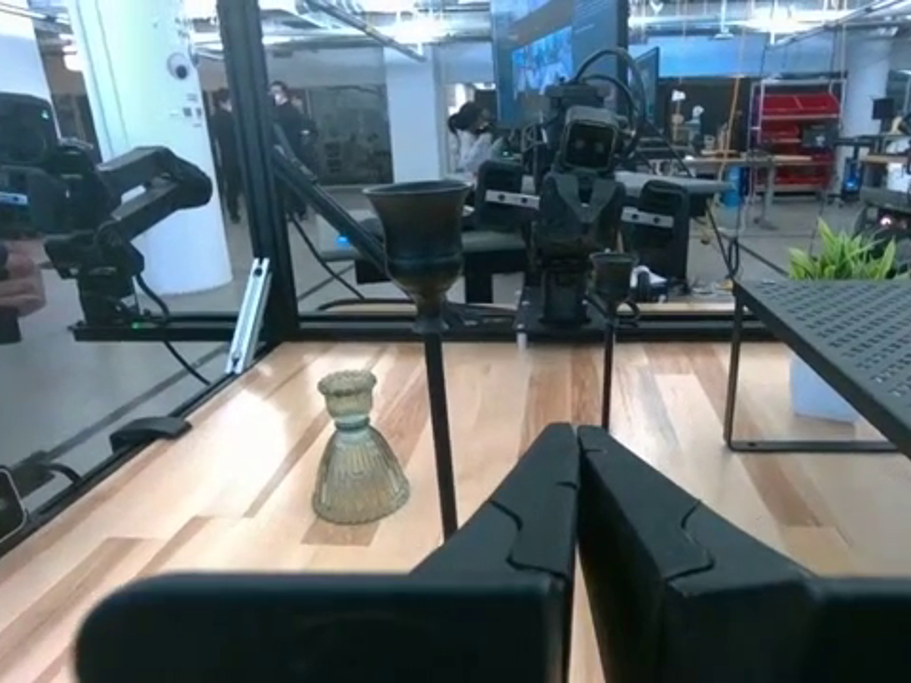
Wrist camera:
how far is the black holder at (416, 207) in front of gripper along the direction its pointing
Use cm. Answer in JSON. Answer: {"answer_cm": 8.5}
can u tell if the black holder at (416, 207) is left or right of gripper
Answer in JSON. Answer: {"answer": "left"}
